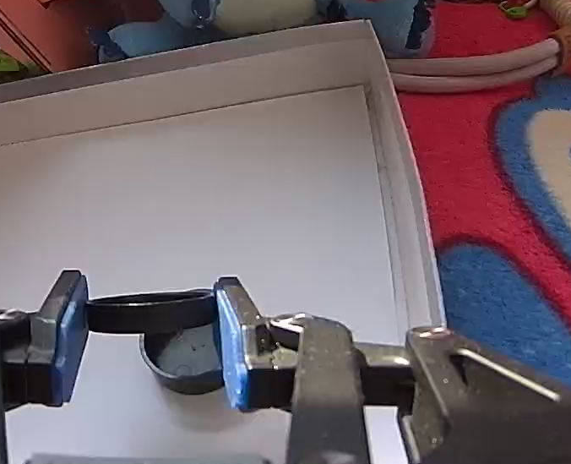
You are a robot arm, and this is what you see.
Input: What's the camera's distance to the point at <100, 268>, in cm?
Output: 22.8
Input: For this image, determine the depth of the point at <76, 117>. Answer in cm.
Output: 28.1
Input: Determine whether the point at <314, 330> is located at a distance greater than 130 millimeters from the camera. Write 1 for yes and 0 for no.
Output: 0
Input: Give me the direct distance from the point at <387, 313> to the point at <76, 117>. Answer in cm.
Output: 17.5
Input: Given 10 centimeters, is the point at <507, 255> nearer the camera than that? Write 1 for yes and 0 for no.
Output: 0
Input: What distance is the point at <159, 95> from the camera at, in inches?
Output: 10.8
